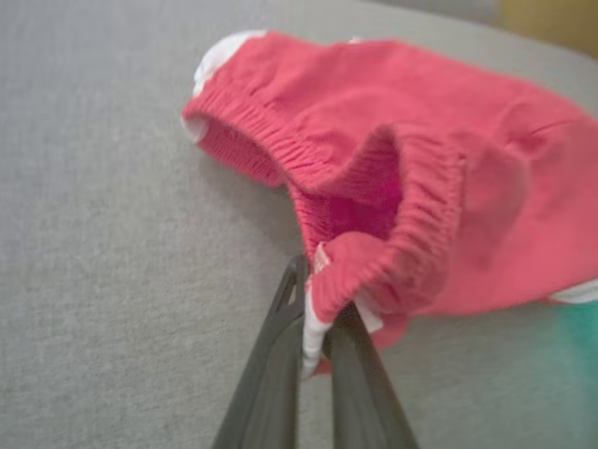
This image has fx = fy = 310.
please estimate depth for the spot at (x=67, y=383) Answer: about 0.121 m
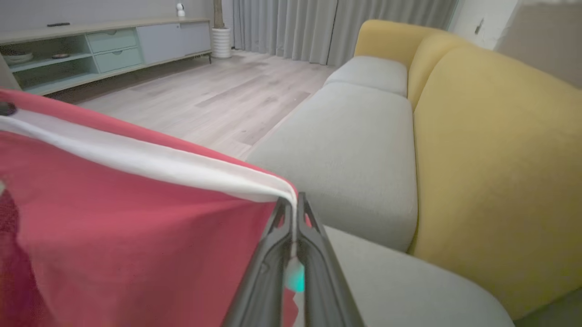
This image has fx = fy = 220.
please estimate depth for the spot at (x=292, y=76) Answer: about 2.794 m
